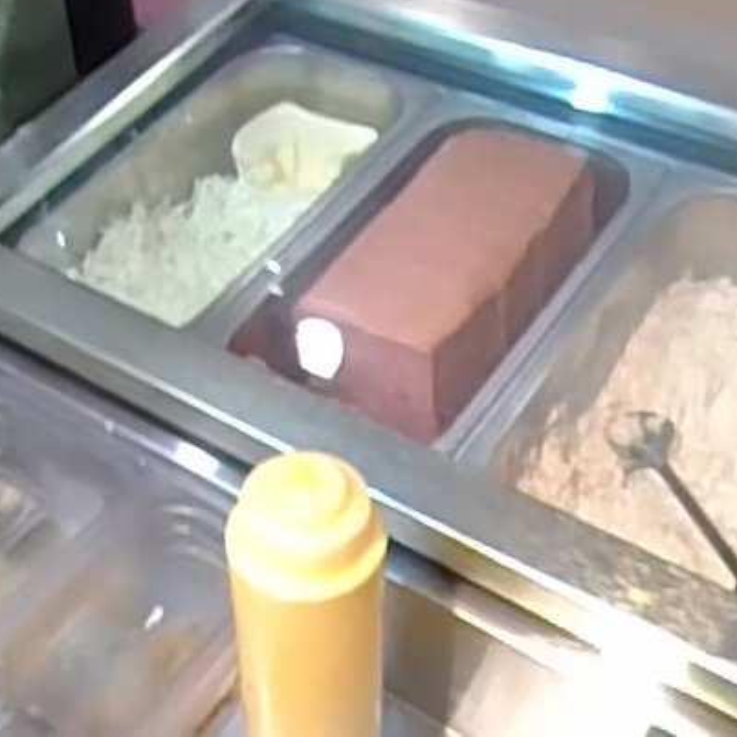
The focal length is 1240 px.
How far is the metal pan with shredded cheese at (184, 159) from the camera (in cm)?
88.1
